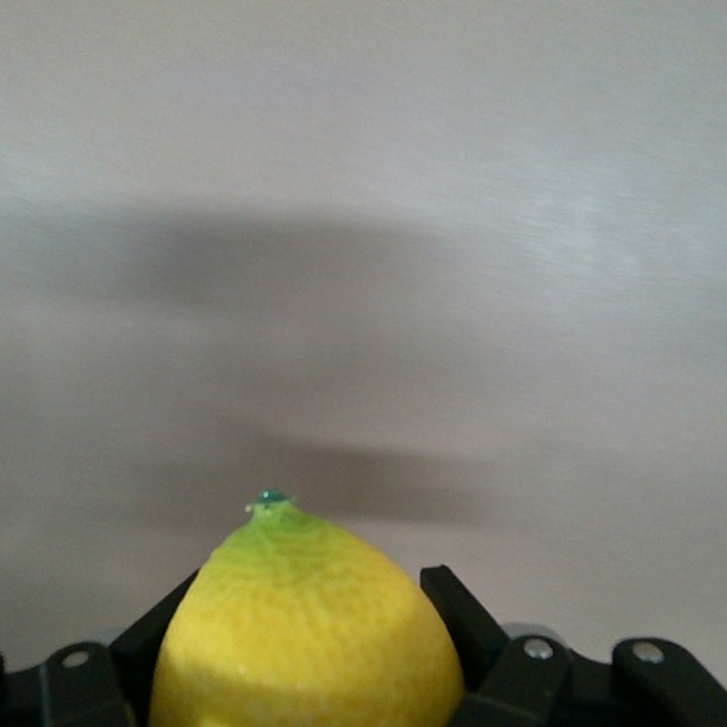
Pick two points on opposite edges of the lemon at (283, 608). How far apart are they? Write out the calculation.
True span ≈ 5.1 cm
Edges: (177, 608), (433, 608)
Span in pixels = 433 − 177 = 256 px
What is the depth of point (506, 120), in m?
0.193
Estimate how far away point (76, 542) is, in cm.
24.1
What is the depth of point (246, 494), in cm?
23.1
